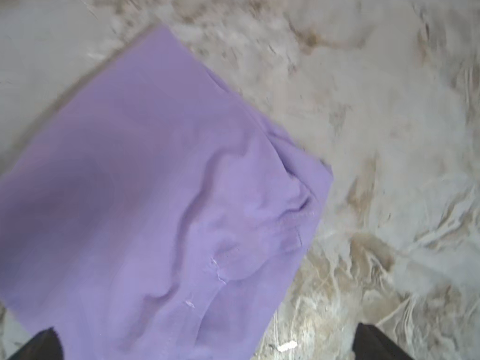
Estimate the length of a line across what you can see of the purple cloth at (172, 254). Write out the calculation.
Actual size ≈ 23.1 cm
Edges: (44, 128), (259, 340)
Size in pixels = √((259 − 44)² + (340 − 128)²) = 302 px
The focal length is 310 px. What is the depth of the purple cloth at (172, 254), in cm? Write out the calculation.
Depth = focal length × actual size ÷ size in pixels = 310 × 23.1 ÷ 302 = 23.7 cm
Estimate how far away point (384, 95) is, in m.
0.314
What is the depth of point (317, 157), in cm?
28.7
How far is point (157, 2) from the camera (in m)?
0.289
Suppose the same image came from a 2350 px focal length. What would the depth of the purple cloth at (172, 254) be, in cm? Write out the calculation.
Depth = focal length × actual size ÷ size in pixels = 2350 × 23.1 ÷ 302 = 179.8 cm
